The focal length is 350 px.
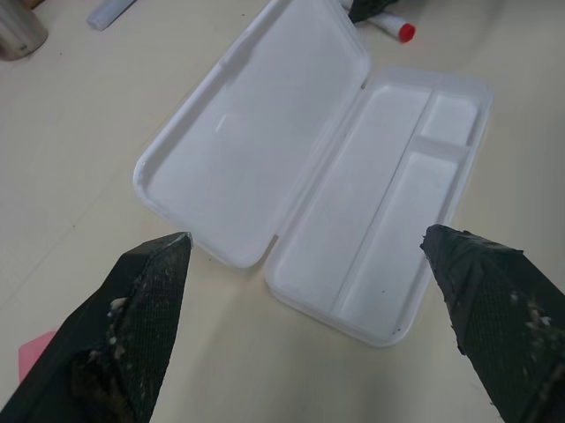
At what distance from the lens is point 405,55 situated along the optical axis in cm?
28.8

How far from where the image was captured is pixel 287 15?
8.71 inches

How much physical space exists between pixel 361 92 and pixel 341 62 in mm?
27

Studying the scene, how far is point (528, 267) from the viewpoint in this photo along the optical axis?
0.230 feet

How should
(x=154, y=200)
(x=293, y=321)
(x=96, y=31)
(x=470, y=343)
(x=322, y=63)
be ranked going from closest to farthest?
(x=470, y=343), (x=154, y=200), (x=293, y=321), (x=322, y=63), (x=96, y=31)

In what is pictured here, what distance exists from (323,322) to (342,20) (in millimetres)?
209

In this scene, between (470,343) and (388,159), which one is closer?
(470,343)

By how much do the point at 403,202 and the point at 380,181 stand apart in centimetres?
2.1

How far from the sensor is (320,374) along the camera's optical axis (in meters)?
0.186

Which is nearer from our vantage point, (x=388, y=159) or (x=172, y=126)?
(x=172, y=126)

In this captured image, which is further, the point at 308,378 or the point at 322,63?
the point at 322,63

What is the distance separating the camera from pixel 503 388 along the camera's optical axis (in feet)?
0.224

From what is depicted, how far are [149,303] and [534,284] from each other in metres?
0.076

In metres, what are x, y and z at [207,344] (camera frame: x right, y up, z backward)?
(-0.044, -0.078, -0.207)

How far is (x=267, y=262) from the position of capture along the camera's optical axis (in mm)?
219

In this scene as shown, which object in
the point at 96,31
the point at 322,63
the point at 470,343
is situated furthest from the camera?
the point at 96,31

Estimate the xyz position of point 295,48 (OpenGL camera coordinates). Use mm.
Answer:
(9, 109, -227)

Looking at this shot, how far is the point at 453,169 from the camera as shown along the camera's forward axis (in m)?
0.223

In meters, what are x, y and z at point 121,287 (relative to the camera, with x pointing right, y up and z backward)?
(-0.031, -0.014, -0.066)

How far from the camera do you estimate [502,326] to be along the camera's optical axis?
6.8cm

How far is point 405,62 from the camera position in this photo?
283mm

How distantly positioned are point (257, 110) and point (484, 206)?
0.150 metres

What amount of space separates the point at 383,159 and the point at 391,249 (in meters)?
0.066
